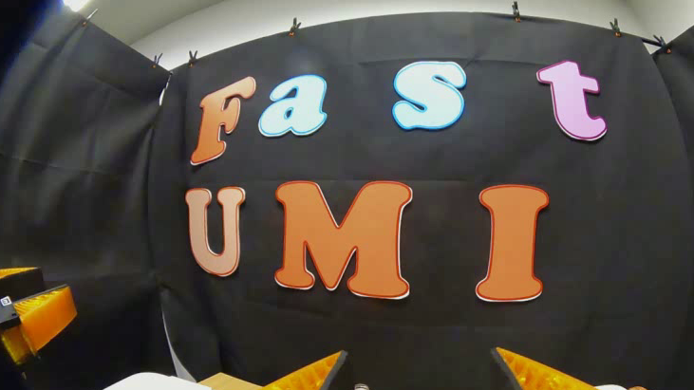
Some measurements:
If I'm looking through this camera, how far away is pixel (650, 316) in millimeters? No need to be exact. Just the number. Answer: 409
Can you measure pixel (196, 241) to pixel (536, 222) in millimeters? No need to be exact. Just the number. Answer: 948
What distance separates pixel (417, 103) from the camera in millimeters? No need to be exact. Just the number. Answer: 700
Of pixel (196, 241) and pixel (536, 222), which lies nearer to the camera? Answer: pixel (536, 222)
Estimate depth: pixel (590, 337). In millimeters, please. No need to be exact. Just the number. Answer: 472
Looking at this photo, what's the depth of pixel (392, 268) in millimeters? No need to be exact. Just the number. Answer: 661
